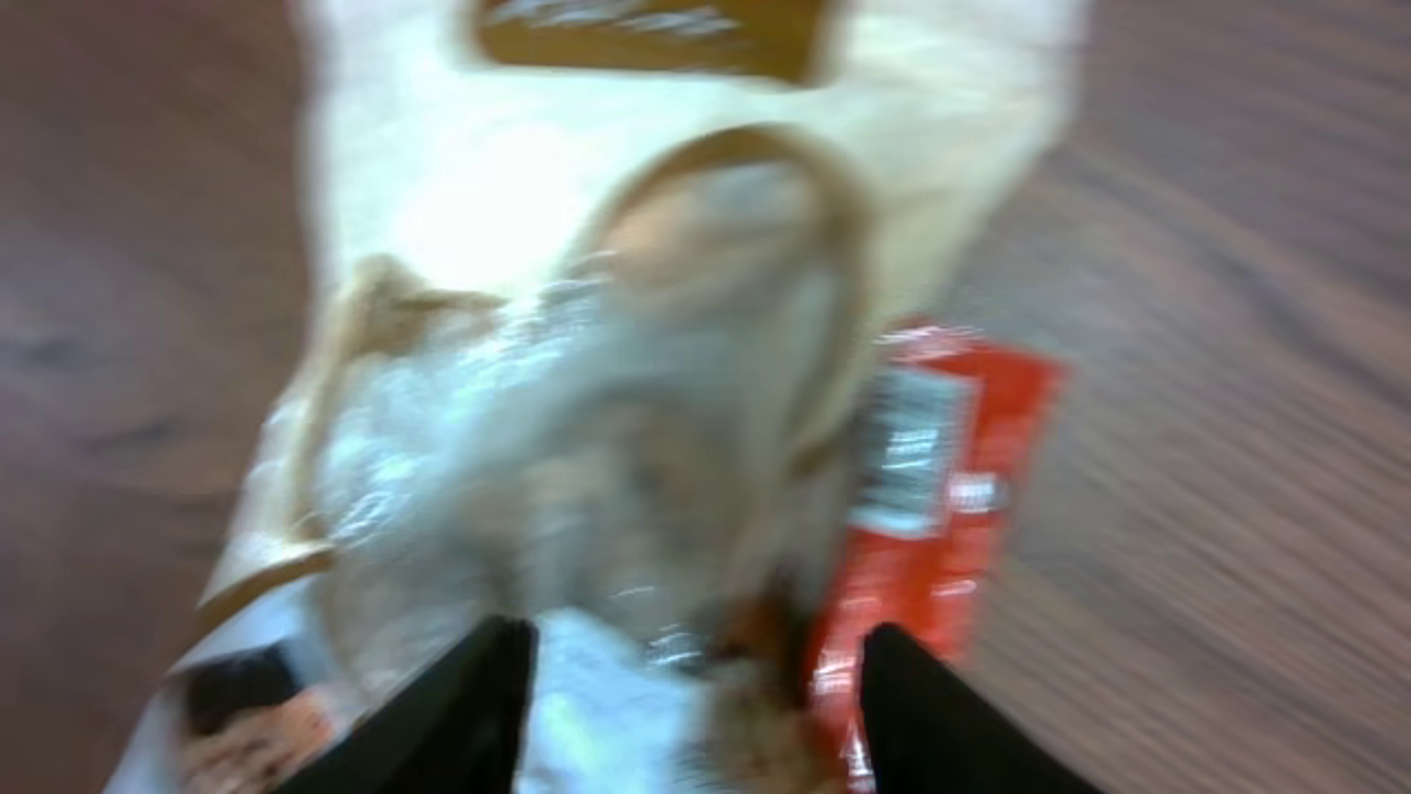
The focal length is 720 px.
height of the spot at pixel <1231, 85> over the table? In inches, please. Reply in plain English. Its height is 0.0 inches.
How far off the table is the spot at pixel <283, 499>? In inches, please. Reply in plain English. Its height is 0.9 inches.
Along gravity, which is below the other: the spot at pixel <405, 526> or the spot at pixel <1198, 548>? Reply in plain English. It's the spot at pixel <1198, 548>.
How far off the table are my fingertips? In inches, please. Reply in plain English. The tips are 2.5 inches up.
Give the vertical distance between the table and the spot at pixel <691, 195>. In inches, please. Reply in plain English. Its height is 1.0 inches.
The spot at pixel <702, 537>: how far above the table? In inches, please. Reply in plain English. Its height is 0.8 inches.
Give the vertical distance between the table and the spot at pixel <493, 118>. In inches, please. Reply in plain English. It's 1.1 inches up.
